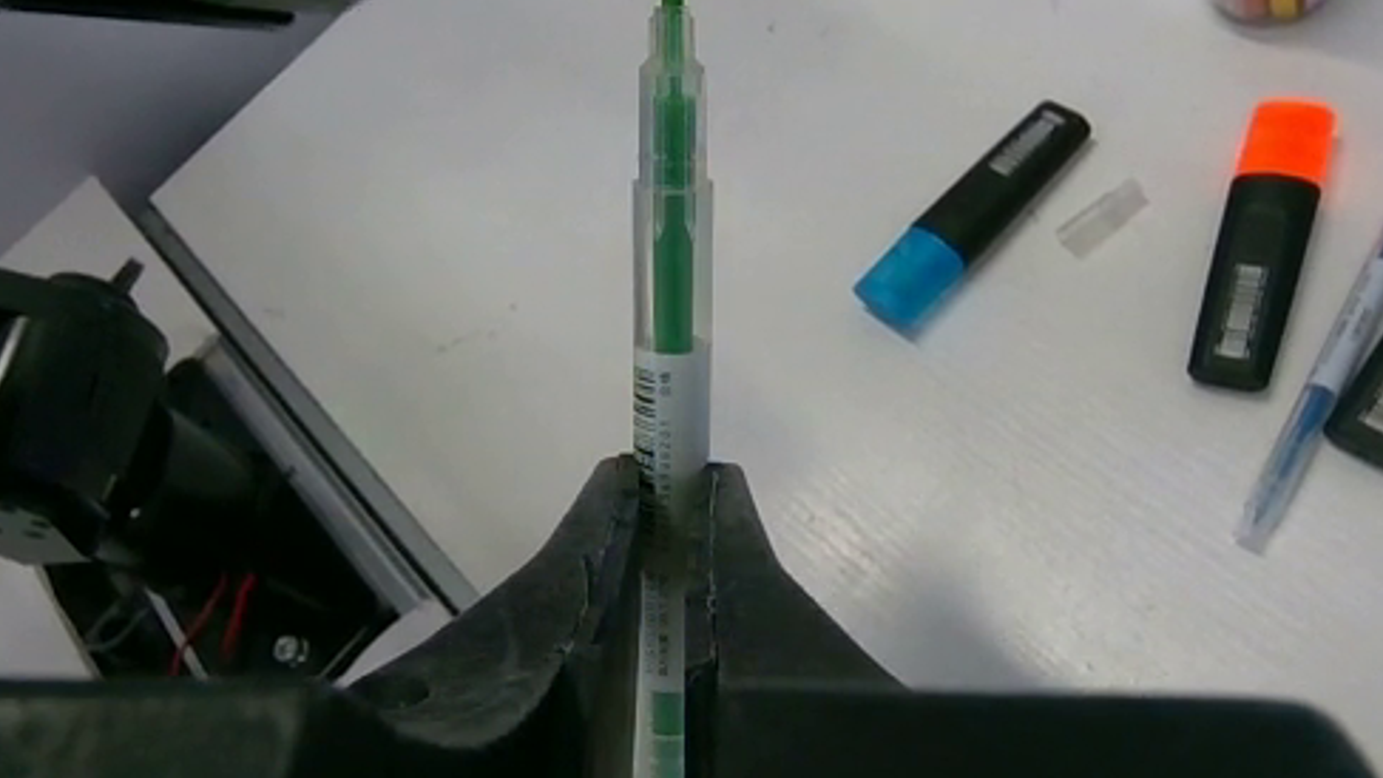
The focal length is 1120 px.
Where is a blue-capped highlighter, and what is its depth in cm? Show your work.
Location: (952, 237)
Edges: (877, 317), (1071, 110)
Apparent size = √((1071 − 877)² + (317 − 110)²) = 284 px
Real size ≈ 10.6 cm
Distance = focal length × real size ÷ apparent size = 1120 × 10.6 ÷ 284 = 41.8 cm
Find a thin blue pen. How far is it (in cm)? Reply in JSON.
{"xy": [1350, 336], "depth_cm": 33.3}
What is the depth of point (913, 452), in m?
0.376
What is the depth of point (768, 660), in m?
0.082
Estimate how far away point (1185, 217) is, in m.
0.382
